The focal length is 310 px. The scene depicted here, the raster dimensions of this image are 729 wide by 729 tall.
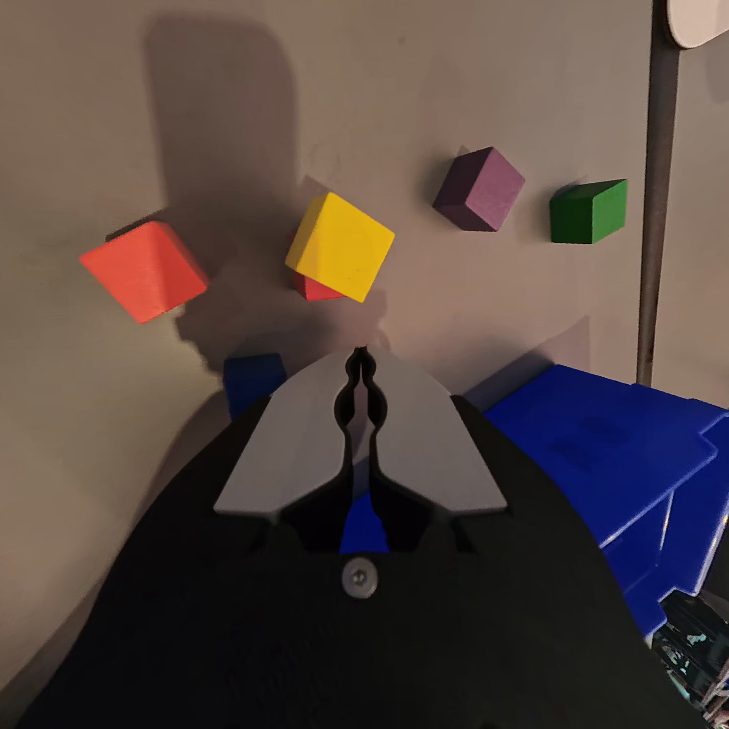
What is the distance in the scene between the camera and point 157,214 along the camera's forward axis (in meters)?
0.114

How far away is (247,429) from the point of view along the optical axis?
0.279 ft

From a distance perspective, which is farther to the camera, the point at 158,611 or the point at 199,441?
the point at 199,441

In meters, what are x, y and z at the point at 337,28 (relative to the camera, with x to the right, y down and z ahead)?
(-0.010, -0.125, 0.114)

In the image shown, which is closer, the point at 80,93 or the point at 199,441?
the point at 80,93

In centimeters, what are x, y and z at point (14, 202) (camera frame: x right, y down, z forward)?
(-11.4, -5.3, 10.0)

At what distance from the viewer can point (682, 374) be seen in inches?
12.70

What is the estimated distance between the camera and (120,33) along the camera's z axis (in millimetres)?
95

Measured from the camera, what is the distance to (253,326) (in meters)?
0.142

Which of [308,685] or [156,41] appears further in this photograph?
[156,41]

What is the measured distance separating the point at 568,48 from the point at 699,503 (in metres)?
0.275

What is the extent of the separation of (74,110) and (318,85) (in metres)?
0.082

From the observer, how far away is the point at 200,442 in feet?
0.506

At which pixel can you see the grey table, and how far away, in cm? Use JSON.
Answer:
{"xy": [98, 118], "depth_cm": 10.0}

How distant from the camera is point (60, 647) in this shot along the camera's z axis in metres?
0.167

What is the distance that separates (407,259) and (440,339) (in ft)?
0.176

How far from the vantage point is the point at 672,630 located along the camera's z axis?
3.750m

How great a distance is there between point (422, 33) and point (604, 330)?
0.766 feet

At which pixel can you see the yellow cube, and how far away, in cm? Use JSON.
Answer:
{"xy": [340, 246], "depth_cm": 9.6}
